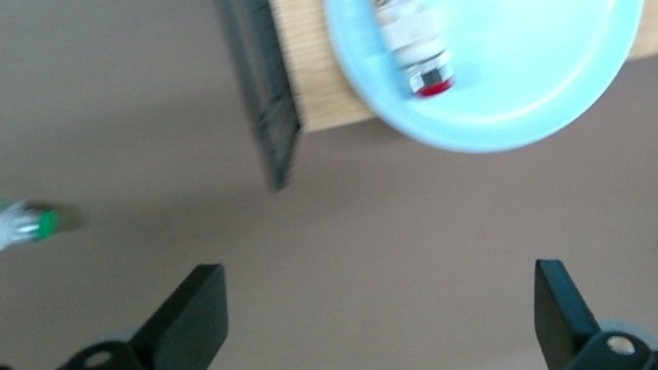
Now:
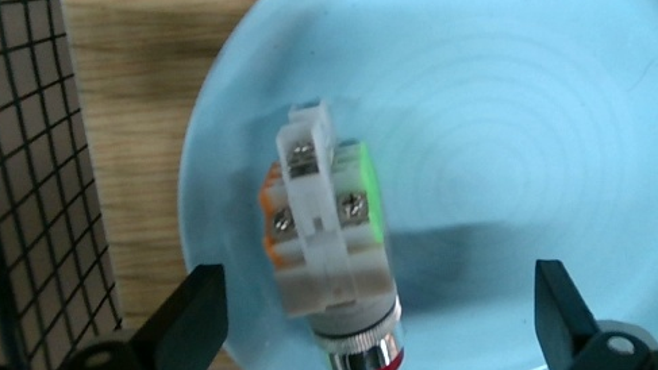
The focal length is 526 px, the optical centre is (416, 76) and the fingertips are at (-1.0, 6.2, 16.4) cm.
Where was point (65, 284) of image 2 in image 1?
[270, 58]
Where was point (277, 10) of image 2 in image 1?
out of view
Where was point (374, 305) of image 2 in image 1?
[433, 44]
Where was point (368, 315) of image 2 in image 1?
[430, 49]
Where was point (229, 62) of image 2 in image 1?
out of view
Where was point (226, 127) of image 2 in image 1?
out of view
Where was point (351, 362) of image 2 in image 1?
[424, 78]
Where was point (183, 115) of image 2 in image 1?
out of view
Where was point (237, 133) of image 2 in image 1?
out of view
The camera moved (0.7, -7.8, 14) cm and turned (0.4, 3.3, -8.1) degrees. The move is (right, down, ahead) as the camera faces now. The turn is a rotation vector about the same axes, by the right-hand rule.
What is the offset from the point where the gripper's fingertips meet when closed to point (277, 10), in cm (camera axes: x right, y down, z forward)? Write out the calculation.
Match in image 1: out of view, so can't triangulate
Depth ≈ 14.5 cm
Right of the camera = (x − centre x) × depth / focal length = (277 − 416) × 14.5 / 526 = -3.8 cm
Down from the camera = (y − centre y) × depth / focal length = (10 − 76) × 14.5 / 526 = -1.8 cm
From the fingertips = (right, down, depth) − fingertips = (-3.8, -1.8, 14.5) − (-1.0, 6.2, 16.4) = (-2.8, -8.0, -1.9) cm
Would the fingertips close on that exact spot? no
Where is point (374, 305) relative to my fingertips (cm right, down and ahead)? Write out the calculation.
Match in image 1: (433, 44)
Lens distortion: small
With the camera's turn undone = (433, 44) rotated by (-0.4, -3.3, 8.1) degrees = (407, 48)
Shift in y = 48 − 305 = -257 px
Pixels from centre = 48 − 76 = -28 px
Depth = (focal length × move down − pixels from centre × move ahead) / shift = (526 × (-7.8) − (-28) × 14) / (-257) = (-4102.8 − (-392)) / (-257) = -3710.8 / (-257) = 14.4 cm
Right of the camera = (x − centre x) × depth / focal length = (374 − 416) × 14.4 / 526 = -1.1 cm
Down from the camera = (y − centre y) × depth / focal length = (305 − 76) × 14.4 / 526 = 6.3 cm
From the fingertips = (right, down, depth) − fingertips = (-1.1, 6.3, 14.4) − (-1.0, 6.2, 16.4) = (-0.1, 0.1, -2.0) cm
Would the fingertips close on that exact spot? yes
